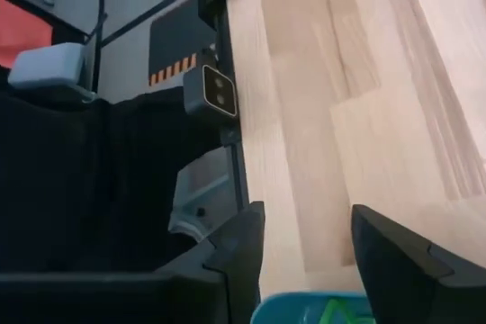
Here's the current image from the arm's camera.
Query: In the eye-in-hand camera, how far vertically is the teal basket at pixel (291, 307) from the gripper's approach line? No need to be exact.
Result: 0.11 m down.
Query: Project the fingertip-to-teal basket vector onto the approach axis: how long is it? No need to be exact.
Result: Approx. 0.06 m.
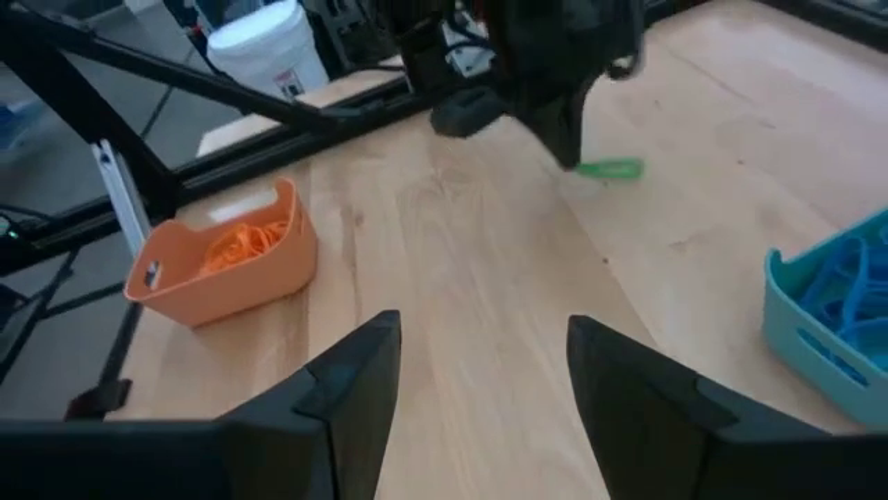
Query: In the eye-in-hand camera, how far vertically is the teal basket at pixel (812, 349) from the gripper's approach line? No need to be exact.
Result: 0.06 m down.
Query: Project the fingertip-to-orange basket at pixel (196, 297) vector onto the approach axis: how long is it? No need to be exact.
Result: Approx. 0.24 m.
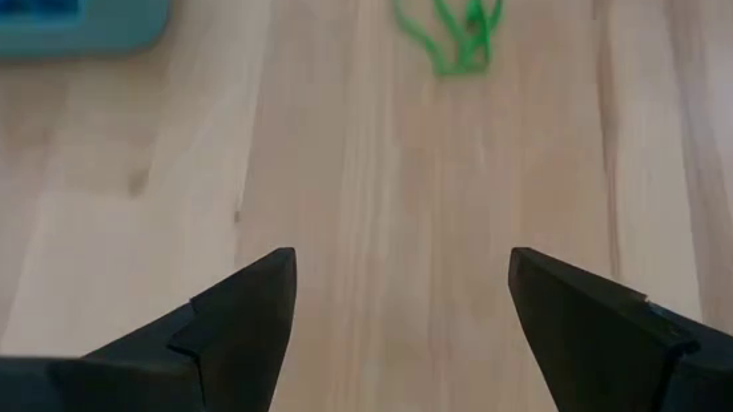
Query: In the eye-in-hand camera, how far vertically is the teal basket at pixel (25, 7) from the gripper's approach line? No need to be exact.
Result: 0.07 m up.
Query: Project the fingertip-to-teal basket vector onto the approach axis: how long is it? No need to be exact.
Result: Approx. 0.11 m.
